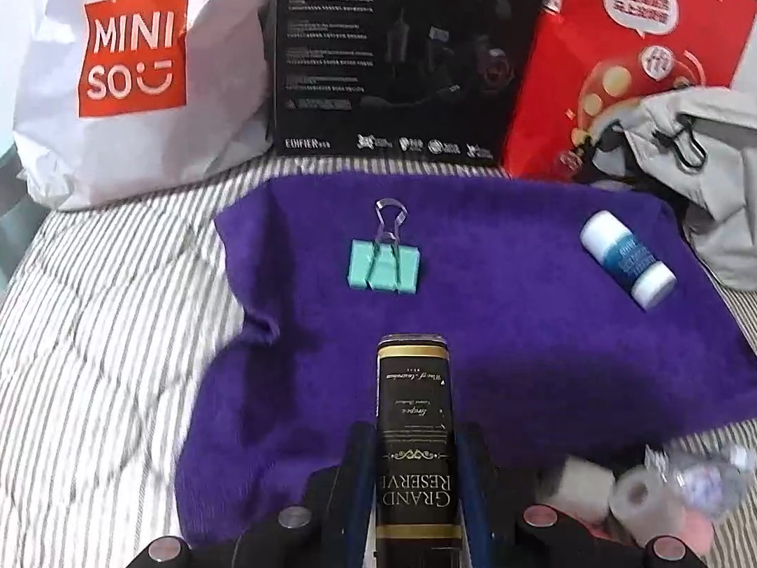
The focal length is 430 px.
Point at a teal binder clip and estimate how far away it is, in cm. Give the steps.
Position in the image: (380, 264)
Edge pixels: (352, 241), (411, 247)
Size in pixels = sqrt((411 - 352)**2 + (247 - 241)**2) = 59 px
True size ~ 3.7 cm
Depth = focal length * true size / size in pixels = 430 * 3.7 / 59 = 27.0 cm
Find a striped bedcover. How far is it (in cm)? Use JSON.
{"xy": [108, 327], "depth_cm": 22.7}
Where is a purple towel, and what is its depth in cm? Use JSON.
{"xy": [563, 365], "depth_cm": 25.2}
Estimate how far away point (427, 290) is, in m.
0.274
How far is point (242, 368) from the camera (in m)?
0.183
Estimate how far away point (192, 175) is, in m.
0.303
